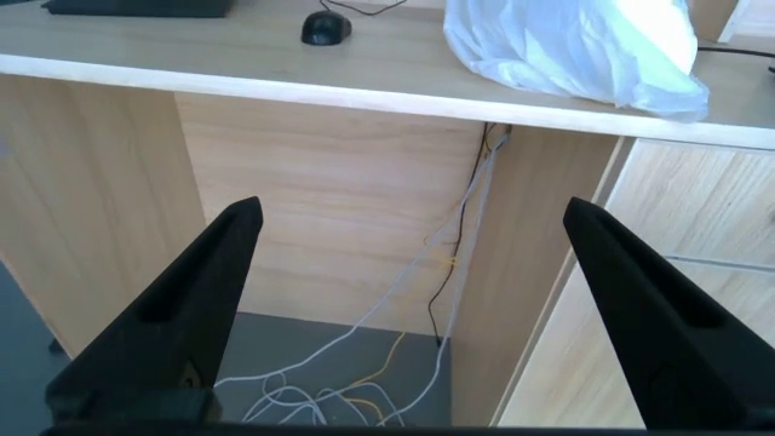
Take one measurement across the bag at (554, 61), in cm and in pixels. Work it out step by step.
Physical span: about 19.9 cm
Edges: (460, 61), (694, 61)
Span in pixels = 694 - 460 = 234 px
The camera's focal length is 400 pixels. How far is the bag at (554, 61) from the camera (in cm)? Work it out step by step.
Depth = focal length * physical span / span in pixels = 400 * 19.9 / 234 = 34.0 cm
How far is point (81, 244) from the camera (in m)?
0.689
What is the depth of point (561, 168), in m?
0.488
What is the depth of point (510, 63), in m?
0.350
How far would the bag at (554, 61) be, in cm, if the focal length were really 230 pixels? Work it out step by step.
Depth = focal length * physical span / span in pixels = 230 * 19.9 / 234 = 19.6 cm
